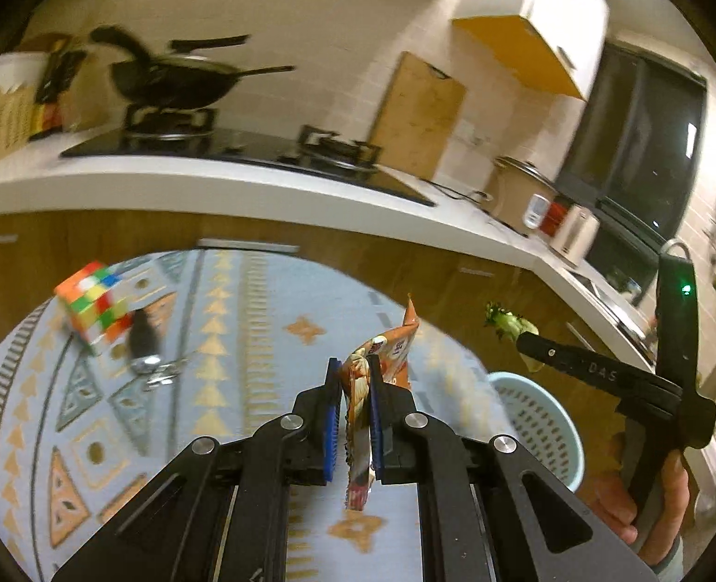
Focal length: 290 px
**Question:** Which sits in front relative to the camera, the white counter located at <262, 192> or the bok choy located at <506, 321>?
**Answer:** the bok choy

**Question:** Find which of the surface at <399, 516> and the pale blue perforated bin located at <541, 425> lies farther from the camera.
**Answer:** the pale blue perforated bin located at <541, 425>

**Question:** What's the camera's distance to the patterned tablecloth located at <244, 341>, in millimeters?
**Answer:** approx. 258 mm

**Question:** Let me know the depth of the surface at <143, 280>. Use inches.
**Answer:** approx. 10.4 in

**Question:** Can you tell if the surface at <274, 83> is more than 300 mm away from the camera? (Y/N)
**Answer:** Y

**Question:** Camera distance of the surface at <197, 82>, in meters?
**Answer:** approx. 0.352 m

